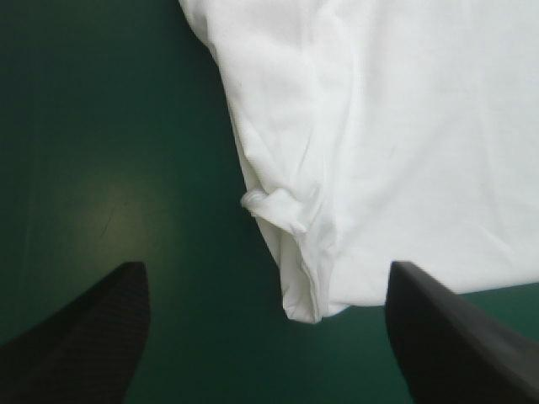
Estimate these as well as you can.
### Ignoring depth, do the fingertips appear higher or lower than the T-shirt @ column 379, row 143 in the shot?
lower

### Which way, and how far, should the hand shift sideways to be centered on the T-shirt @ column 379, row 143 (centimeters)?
right 7.2

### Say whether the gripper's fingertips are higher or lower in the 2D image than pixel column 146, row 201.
lower

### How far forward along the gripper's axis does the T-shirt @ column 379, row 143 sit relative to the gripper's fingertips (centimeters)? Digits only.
15.6

